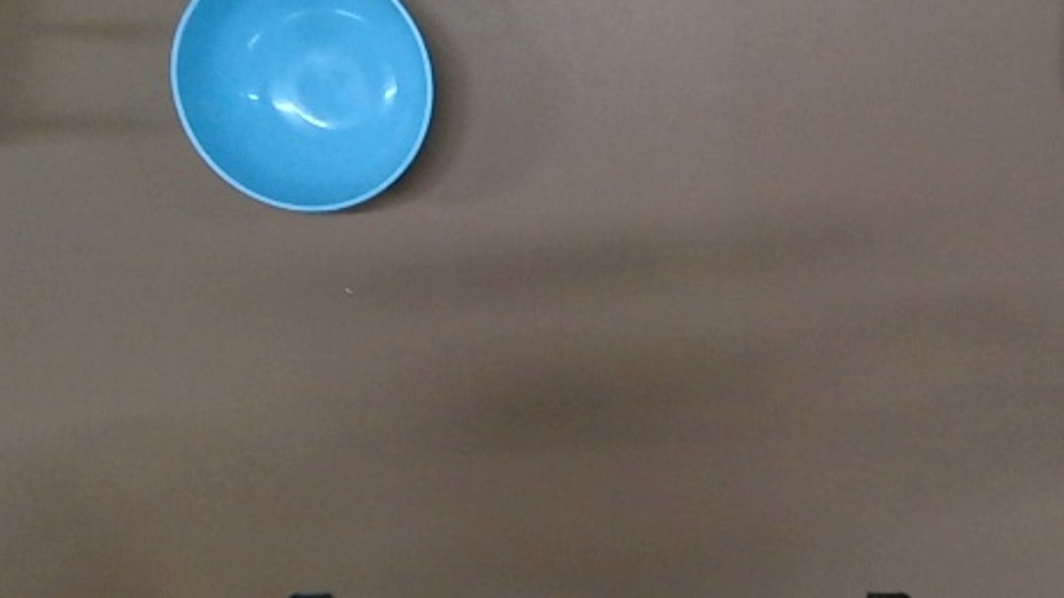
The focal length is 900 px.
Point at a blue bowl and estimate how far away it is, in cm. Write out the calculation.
Pixel: (305, 84)
Edges: (171, 80), (432, 80)
Apparent span = 432 - 171 = 261 px
Actual span: about 13.5 cm
Depth = focal length * actual span / apparent span = 900 * 13.5 / 261 = 46.6 cm
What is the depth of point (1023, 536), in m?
0.611
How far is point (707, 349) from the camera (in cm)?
56.6
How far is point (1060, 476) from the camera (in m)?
0.603
